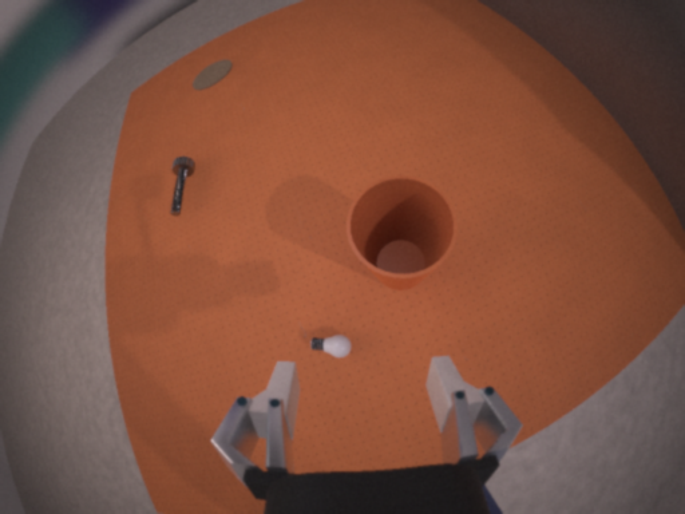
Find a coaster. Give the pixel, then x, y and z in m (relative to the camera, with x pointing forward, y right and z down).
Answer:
(212, 74), at (0.512, -0.289, -0.405)

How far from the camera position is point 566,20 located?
0.290 m

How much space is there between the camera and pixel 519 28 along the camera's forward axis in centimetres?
41.5

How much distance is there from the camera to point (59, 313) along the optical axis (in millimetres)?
1336

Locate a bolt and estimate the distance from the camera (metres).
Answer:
[182, 170], 0.397 metres

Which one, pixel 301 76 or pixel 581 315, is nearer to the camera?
pixel 581 315

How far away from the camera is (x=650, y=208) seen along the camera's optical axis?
264mm

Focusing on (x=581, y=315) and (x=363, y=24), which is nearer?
(x=581, y=315)

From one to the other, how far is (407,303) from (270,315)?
0.155m

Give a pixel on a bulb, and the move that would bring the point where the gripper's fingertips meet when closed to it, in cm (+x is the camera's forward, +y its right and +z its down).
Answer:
(332, 346), offset (13.7, -2.1, 2.6)

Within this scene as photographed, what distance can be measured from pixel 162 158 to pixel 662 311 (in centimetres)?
86.4

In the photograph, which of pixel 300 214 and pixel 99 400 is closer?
pixel 300 214

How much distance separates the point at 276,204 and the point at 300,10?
596mm

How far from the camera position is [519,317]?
27.3 centimetres

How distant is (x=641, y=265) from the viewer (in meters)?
0.249

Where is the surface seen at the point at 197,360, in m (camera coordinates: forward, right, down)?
(0.325, -0.186, 0.133)

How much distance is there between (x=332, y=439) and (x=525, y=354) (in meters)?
0.228

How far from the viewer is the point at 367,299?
1.024 ft

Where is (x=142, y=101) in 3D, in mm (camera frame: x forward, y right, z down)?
(565, -530, -413)

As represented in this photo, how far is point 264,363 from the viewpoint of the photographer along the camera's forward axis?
31.0cm
